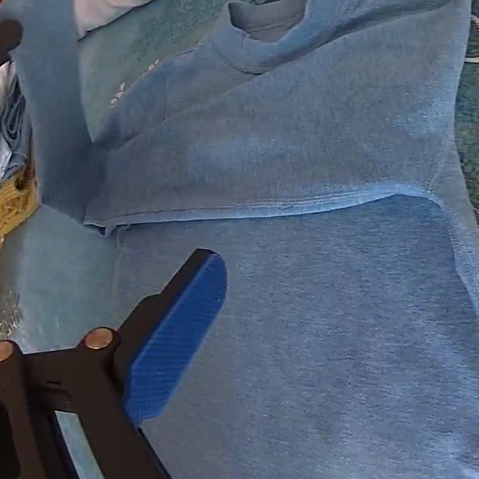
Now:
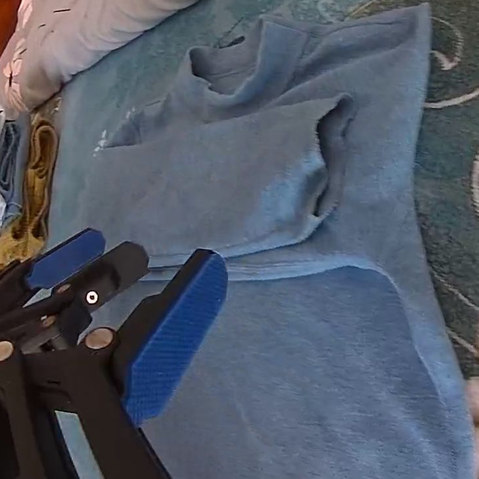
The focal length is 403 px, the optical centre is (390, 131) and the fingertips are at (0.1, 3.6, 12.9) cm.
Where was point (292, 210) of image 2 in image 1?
[337, 146]
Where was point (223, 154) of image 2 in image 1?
[265, 96]
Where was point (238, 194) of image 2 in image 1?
[280, 134]
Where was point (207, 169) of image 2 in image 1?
[246, 110]
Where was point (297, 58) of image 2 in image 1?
[341, 13]
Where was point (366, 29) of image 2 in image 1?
out of view
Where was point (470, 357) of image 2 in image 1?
out of view
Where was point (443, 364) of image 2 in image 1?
out of view
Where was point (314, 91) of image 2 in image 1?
[360, 41]
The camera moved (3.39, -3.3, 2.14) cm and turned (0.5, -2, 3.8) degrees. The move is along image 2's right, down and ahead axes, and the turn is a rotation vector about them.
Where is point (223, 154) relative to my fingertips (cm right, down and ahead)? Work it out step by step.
Match in image 1: (265, 96)
Lens distortion: too large to triangulate
Depth by eye ~ 26.5 cm
Right of the camera ~ -11.7 cm
Down from the camera ~ 1.6 cm
Offset = (right, down, depth) - fingertips = (-11.7, 1.6, 26.5) - (0.1, 3.6, 12.9) = (-11.8, -2.0, 13.6) cm
Is that point where the fingertips would close? no
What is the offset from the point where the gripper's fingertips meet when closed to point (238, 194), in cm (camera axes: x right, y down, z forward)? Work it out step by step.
Match in image 1: (280, 134)
Lens distortion: too large to triangulate
Depth by eye ~ 24.3 cm
Right of the camera ~ -9.8 cm
Down from the camera ~ 4.0 cm
Offset = (right, down, depth) - fingertips = (-9.8, 4.0, 24.3) - (0.1, 3.6, 12.9) = (-9.9, 0.4, 11.4) cm
Is that point where the fingertips would close? no
